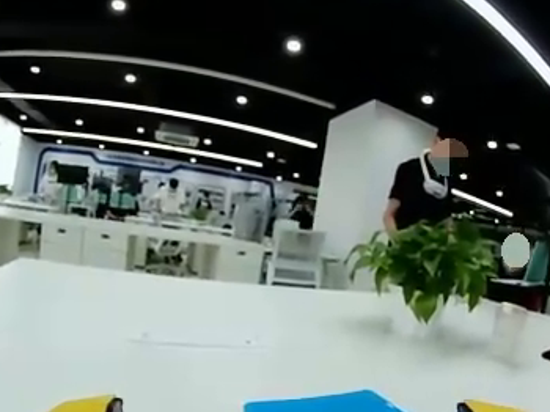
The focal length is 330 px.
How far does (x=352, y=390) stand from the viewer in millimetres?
444

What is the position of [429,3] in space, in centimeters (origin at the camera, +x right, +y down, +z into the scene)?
(109.5, -153.1, 192.4)

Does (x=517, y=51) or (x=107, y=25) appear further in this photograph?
(x=107, y=25)

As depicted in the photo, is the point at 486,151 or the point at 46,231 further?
the point at 486,151

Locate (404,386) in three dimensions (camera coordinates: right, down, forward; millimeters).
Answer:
(217, 298, 465)

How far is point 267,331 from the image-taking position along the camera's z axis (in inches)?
27.00

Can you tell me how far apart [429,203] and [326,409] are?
5.218ft

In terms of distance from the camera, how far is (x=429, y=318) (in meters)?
0.69

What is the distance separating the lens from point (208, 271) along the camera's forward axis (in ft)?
9.86

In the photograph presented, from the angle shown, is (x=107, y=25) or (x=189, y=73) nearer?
(x=107, y=25)

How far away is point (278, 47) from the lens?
2.99 meters

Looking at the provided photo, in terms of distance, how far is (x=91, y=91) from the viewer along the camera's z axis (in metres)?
4.23

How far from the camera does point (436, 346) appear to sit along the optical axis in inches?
27.02

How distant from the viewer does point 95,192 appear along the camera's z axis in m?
4.85

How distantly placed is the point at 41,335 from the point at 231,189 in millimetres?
5189

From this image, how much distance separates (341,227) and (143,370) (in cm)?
305.7

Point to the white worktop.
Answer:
(10, 354)

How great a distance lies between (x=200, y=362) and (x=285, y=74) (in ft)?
11.29
